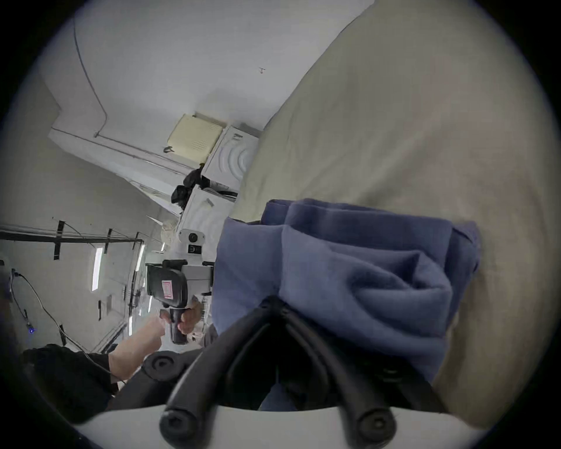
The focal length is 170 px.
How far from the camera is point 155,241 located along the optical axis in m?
5.261

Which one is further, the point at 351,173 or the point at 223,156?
the point at 223,156

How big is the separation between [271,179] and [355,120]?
8.93 inches

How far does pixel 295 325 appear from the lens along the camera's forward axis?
0.072m

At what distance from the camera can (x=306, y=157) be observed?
0.659 feet

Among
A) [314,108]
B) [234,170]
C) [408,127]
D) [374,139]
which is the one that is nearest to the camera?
[408,127]

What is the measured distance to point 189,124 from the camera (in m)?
1.241

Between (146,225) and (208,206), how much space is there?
235.23 inches

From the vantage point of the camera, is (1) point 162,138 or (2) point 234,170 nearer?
(2) point 234,170

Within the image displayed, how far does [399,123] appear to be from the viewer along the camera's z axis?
0.252ft

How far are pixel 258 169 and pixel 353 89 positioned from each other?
48.3cm

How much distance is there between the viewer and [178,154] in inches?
53.93

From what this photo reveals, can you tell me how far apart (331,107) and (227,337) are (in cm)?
25.8

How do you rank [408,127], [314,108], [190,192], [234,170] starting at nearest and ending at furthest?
[408,127] < [314,108] < [190,192] < [234,170]

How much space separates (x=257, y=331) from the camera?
0.224 ft

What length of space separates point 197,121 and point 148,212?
5698 millimetres

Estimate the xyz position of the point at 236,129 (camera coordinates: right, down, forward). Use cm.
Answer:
(-39.1, -84.9, 130.0)

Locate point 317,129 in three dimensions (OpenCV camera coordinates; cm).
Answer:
(5.0, -12.9, 19.9)

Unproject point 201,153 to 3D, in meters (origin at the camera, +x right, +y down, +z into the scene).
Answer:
(-0.704, -0.639, 1.291)

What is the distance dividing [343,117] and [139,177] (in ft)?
9.207

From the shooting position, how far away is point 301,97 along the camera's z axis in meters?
0.398

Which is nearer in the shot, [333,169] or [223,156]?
[333,169]

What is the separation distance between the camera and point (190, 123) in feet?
4.084
